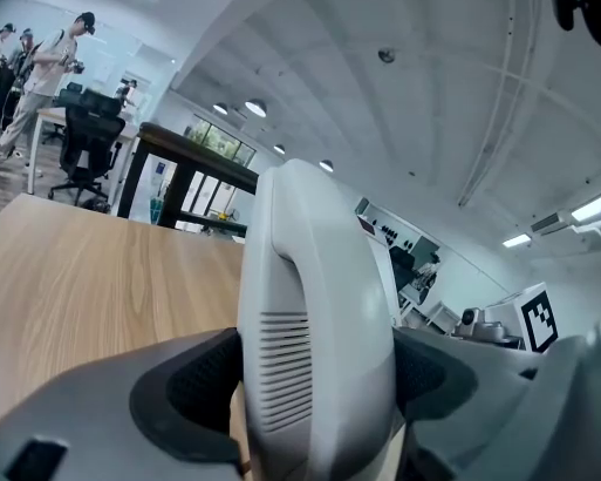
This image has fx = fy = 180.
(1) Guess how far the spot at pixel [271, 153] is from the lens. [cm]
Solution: roughly 695.8 cm
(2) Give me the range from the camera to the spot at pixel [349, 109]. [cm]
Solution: roughly 371.3 cm
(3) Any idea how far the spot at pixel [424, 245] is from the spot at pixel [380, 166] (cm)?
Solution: roughly 305.4 cm
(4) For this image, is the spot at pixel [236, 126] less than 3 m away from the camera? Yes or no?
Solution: no
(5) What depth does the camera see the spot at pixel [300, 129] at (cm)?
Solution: roughly 577.4 cm
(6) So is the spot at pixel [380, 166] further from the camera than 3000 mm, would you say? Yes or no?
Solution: yes
